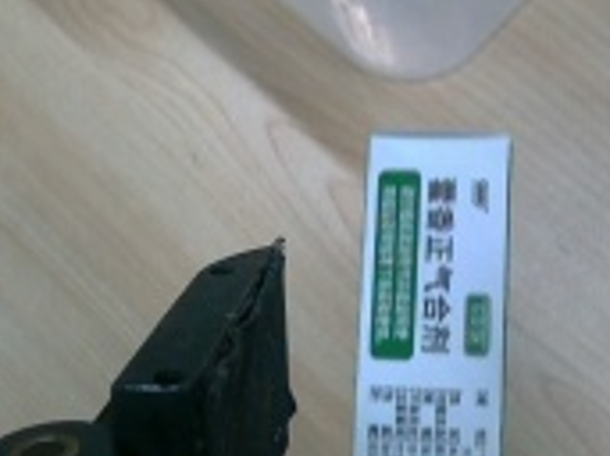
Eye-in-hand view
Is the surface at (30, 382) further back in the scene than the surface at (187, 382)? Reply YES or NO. YES.
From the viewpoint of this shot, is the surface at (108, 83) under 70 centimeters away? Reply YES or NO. YES.
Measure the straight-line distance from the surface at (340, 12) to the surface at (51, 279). 12.4 centimeters.
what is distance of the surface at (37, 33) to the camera 27.2 centimeters.
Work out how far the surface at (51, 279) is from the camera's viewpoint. 25.4 centimeters.
